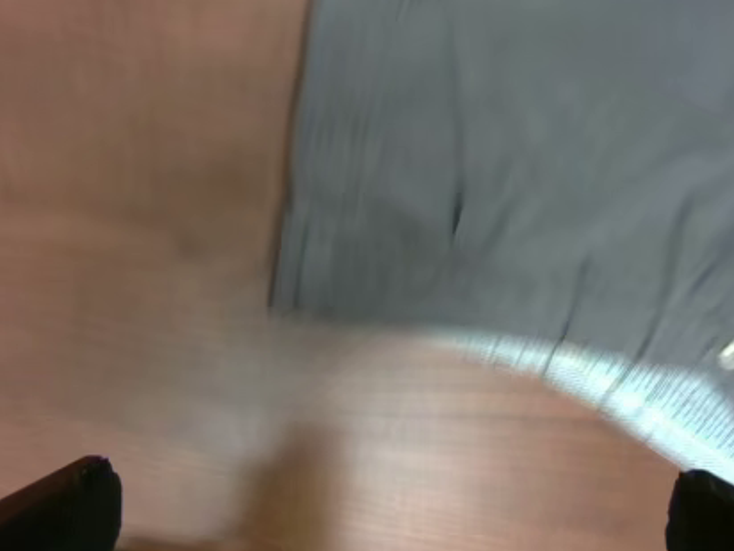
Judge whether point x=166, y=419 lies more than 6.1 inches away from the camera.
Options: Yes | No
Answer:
Yes
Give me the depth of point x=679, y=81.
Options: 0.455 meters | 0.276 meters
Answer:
0.276 meters
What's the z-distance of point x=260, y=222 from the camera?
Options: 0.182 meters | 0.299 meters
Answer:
0.299 meters
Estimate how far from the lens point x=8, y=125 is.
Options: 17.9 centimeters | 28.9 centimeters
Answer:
28.9 centimeters
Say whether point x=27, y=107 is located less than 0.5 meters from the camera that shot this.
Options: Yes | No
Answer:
Yes
